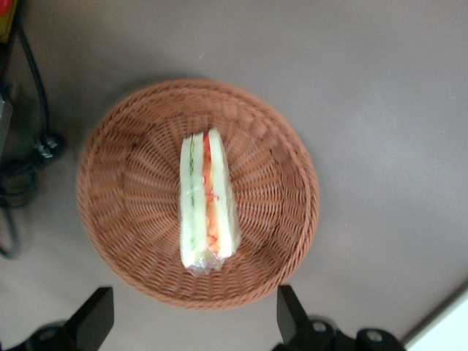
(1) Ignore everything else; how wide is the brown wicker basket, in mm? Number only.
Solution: 285
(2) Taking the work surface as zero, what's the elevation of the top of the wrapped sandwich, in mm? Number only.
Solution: 139
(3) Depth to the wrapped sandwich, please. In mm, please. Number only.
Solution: 268
